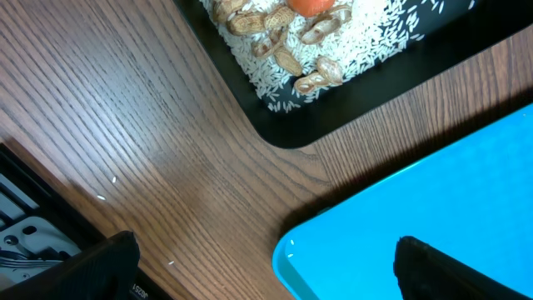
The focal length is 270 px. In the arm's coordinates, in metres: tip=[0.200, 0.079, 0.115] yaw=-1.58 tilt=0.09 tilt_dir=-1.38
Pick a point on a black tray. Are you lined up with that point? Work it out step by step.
Black tray: pixel (465, 32)
Going straight down, the gripper lands at: (252, 127)
Offset right in the picture: about 0.135 m
Offset up in the picture: about 0.068 m
Picture right, in the arm's axes = (cos(yaw), sin(yaw)) = (cos(-1.58), sin(-1.58)) = (-0.009, -1.000)
Picture up, in the arm's axes = (-sin(yaw), cos(yaw)) = (1.000, -0.009)
Move = offset right * picture right + offset up * picture up = 0.135 * (-0.009, -1.000) + 0.068 * (1.000, -0.009) = (0.067, -0.136) m
New position = tip + move = (0.200, 0.079) + (0.067, -0.136) = (0.267, -0.057) m
Distance to move = sqrt(0.067^2 + (-0.136)^2) = 0.152 m
Lined up (within 0.02 m)? 0.152 >= 0.02, so no
